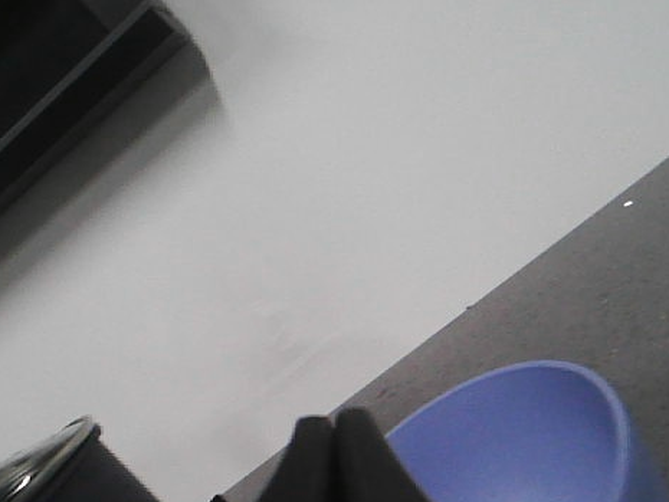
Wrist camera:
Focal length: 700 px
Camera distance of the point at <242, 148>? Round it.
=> About 58 cm from the camera.
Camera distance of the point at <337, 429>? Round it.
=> About 10 cm from the camera.
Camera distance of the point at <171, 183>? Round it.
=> About 59 cm from the camera.
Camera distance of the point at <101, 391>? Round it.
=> About 62 cm from the camera.
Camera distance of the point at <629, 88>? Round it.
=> About 58 cm from the camera.
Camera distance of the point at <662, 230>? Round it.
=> About 47 cm from the camera.
